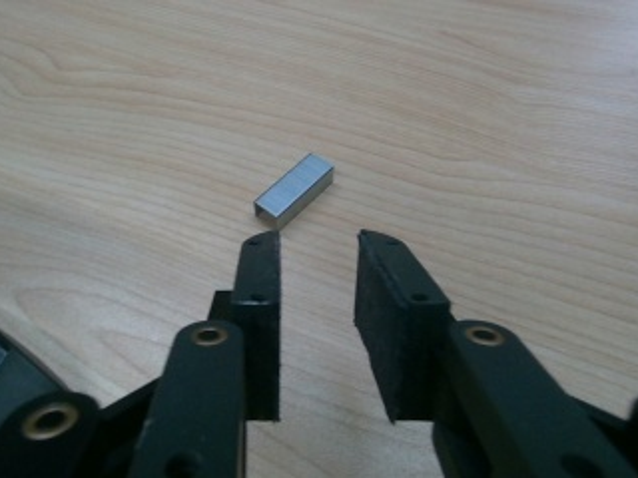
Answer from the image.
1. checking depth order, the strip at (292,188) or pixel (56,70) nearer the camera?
The strip at (292,188).
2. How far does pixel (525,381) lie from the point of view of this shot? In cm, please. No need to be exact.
6 centimeters.
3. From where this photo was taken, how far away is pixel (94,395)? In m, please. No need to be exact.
0.13 meters.
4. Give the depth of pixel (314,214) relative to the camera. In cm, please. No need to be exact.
18 centimeters.
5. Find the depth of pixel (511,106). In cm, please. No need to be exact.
21 centimeters.
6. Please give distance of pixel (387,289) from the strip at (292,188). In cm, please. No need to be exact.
10 centimeters.
